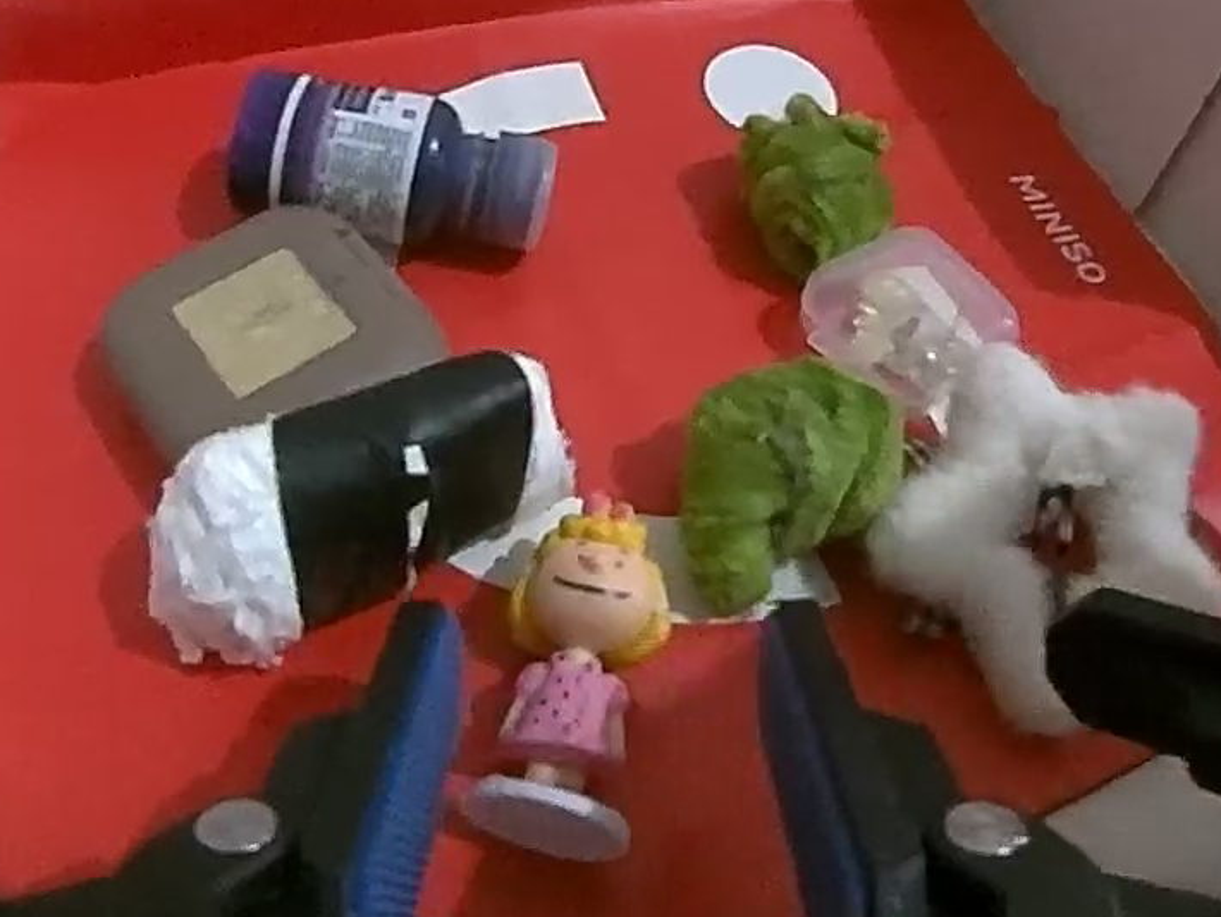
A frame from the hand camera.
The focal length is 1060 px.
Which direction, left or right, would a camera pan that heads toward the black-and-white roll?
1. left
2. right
1.
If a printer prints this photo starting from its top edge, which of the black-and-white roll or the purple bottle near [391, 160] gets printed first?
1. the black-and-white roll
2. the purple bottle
2.
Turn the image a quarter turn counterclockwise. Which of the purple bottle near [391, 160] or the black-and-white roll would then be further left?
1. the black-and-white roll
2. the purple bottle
2.
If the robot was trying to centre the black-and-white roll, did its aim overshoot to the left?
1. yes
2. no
2.
